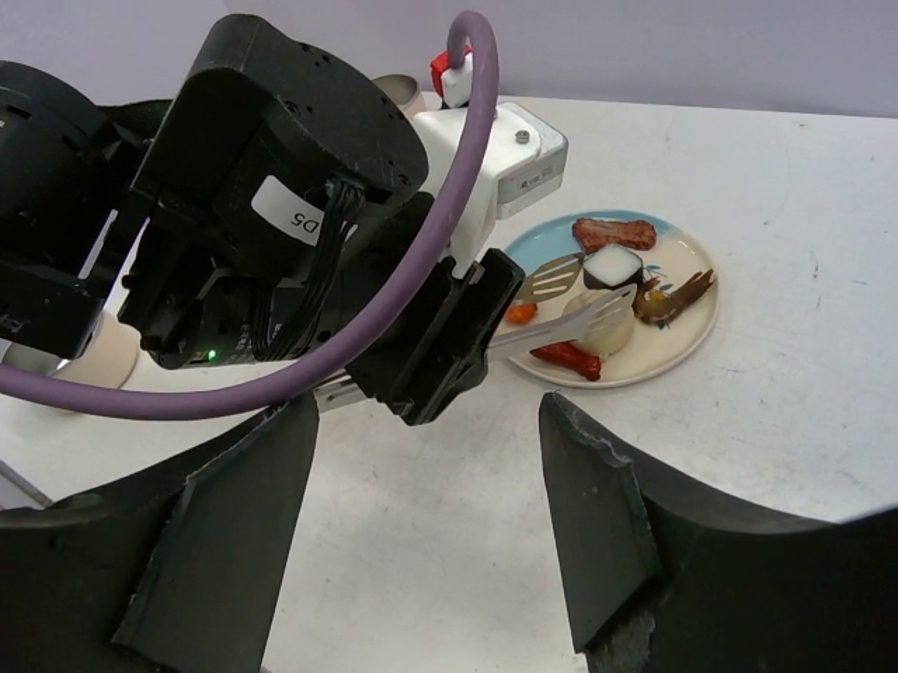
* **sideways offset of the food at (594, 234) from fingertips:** Right: 144 mm
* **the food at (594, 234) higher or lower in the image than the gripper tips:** Higher
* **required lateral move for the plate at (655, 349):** Right
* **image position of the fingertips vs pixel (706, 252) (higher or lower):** Lower
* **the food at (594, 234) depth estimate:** 533 mm
